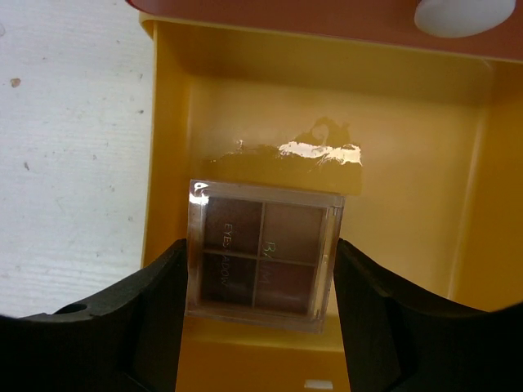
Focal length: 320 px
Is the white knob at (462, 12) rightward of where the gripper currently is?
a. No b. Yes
b
